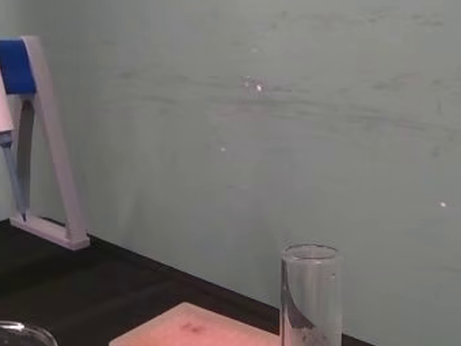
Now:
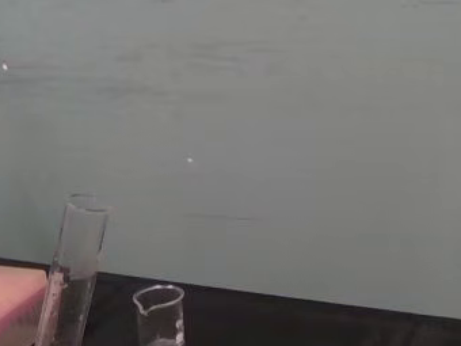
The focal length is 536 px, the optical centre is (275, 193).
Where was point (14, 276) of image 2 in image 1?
[265, 344]
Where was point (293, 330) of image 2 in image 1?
out of view
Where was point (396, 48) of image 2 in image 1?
out of view
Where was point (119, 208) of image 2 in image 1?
[355, 244]
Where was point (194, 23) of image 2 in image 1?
out of view
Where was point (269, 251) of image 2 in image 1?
out of view
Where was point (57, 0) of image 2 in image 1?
[319, 22]
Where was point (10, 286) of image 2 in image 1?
out of view
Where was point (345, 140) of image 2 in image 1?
out of view
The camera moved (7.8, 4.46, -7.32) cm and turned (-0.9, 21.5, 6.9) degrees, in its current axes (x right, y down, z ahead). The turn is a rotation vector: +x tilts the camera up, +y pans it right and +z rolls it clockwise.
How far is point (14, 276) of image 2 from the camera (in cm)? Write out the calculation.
Same point in image 1: (265, 344)
Lens distortion: small
Without the rotation = (265, 344) rotated by (0.9, -21.5, -6.9) degrees = (73, 359)
Shift in y = 359 - 276 = 83 px
Pixels from centre = 359 - 193 = 166 px
Depth = (focal length * move down - pixels from centre * move ahead) / shift = (536 * 4.46 - 166 * (-7.32)) / 83 = (2390.56 - (-1215.12)) / 83 = 3605.68 / 83 = 43.4 cm
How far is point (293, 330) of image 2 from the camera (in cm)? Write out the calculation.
Same point in image 1: out of view, so can't triangulate
Estimated depth: about 46.3 cm
